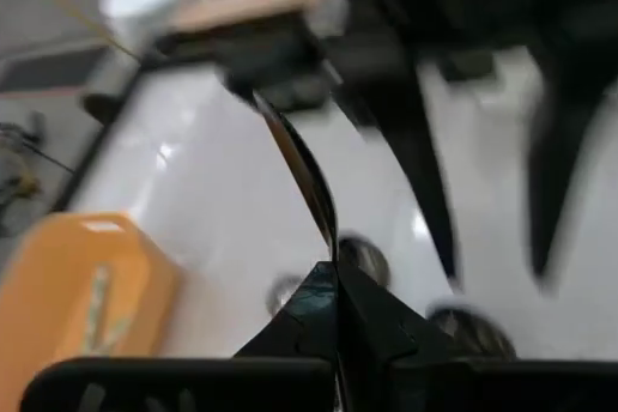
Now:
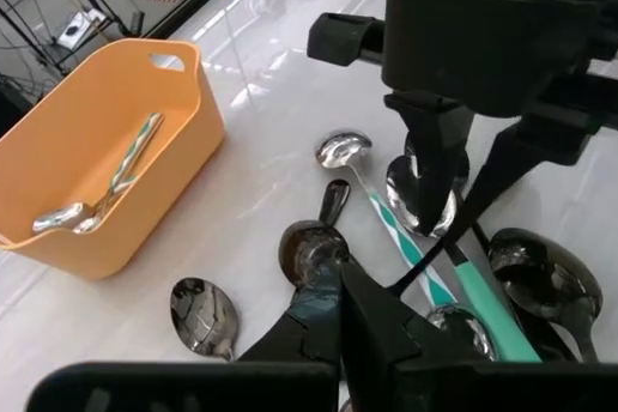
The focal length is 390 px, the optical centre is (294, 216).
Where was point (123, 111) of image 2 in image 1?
[73, 277]
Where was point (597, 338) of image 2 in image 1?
hidden
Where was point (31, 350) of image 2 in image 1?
out of view
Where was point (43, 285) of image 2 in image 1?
out of view
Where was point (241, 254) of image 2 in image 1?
hidden
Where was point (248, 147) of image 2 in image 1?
[204, 280]
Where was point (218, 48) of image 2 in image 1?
[142, 179]
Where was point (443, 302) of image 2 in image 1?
hidden
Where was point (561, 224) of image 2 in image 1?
[484, 289]
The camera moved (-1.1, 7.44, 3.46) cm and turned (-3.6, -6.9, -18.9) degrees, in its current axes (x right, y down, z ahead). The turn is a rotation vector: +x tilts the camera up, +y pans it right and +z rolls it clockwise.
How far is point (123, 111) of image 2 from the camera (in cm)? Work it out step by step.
Same point in image 1: (73, 277)
Lens distortion: small
Without the rotation = (73, 277) rotated by (3.6, 6.9, 18.9) degrees = (128, 187)
Parallax in y = 187 - 111 = 76 px
Pixels from centre = 187 - 216 = -29 px
Depth = (focal length * move down - pixels from centre * move ahead) / parallax = (390 * 7.44 - (-29) * 3.46) / 76 = (2901.6 - (-100.34)) / 76 = 3001.94 / 76 = 39.5 cm
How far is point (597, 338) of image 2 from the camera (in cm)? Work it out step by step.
Same point in image 1: hidden, so can't triangulate
Depth by eye ≈ 18.3 cm
